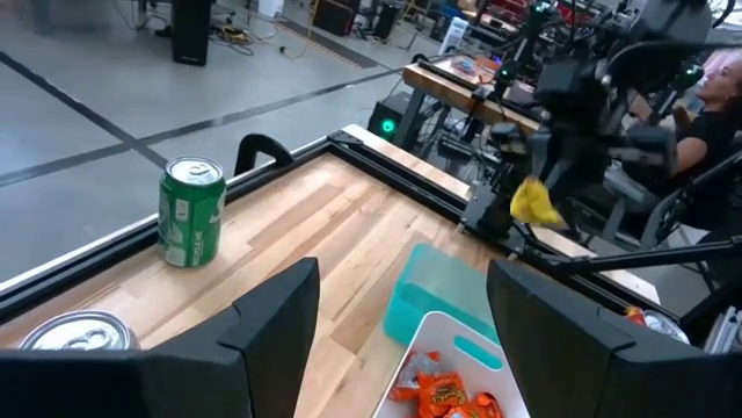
If a printer prints this photo starting from its bottom edge, which of the green can @ (191, 185) or the silver soda can @ (84, 330) gets printed first? -> The silver soda can.
When the gripper slides sideways to push the green can @ (191, 185), which side of the gripper leads, left or right, from the camera's view? -> Left.
Does moving the silver soda can @ (84, 330) to the image centre require increasing its x-coordinate? -> Yes.
In top-left-origin pixel coordinates, would checking whether the y of the yellow candy packet @ (531, 208) exceeds the y of the silver soda can @ (84, 330) return true? -> No.
A time-of-flight sensor at the camera times light round trips. Which gives the longer round trip: the silver soda can @ (84, 330) or the green can @ (191, 185)? -> The green can.
If the yellow candy packet @ (531, 208) were pulled directly toward the silver soda can @ (84, 330), would it move to the right or left in the image? -> Left.
